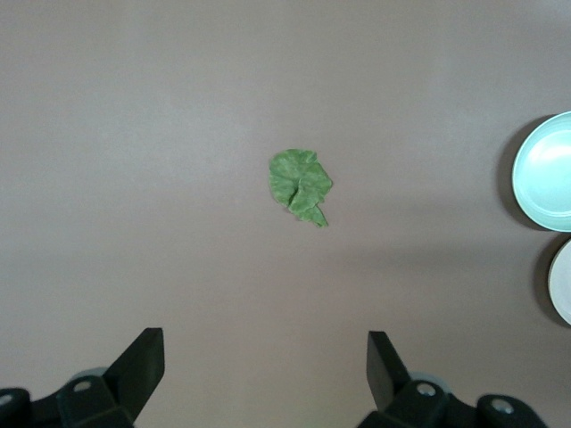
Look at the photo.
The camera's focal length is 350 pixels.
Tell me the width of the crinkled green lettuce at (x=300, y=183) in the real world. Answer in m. That'd be about 0.102m.
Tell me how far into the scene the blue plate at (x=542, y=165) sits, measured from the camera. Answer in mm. Its depth is about 576mm.
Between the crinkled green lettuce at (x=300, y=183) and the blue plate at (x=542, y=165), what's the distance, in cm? 40.7cm
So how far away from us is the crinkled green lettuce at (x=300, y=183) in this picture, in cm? Around 59.7cm.
